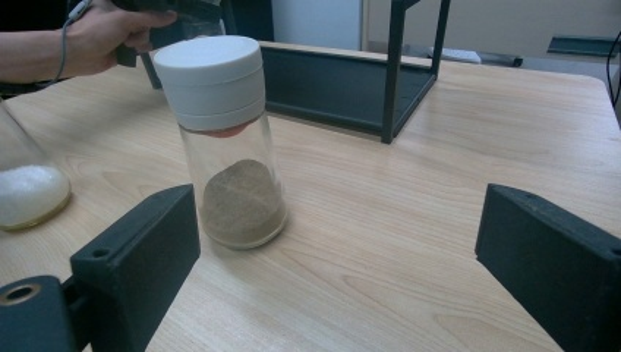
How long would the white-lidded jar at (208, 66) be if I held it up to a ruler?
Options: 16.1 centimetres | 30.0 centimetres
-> 16.1 centimetres
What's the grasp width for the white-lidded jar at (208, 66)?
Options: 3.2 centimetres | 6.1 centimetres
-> 6.1 centimetres
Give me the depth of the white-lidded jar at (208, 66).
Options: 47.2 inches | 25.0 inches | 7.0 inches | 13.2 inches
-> 7.0 inches
